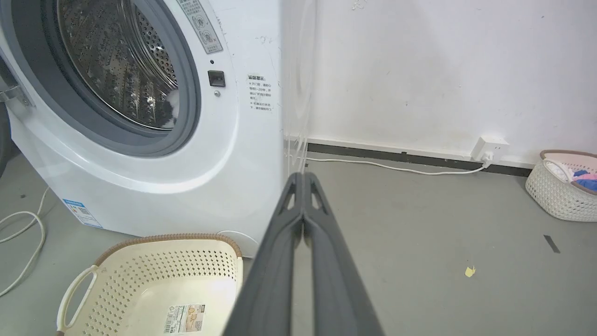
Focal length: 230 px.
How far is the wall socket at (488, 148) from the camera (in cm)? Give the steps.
Real span ≈ 11.6 cm
Endpoints: (474, 147), (507, 150)
Span in the image = sqrt((507 - 474)^2 + (150 - 147)^2) = 33 px
Distance = focal length * real span / span in the image = 230 * 11.6 / 33 = 80.8 cm
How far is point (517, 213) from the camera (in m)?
0.758
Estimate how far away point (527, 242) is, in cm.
66.8
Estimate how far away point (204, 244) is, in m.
0.501
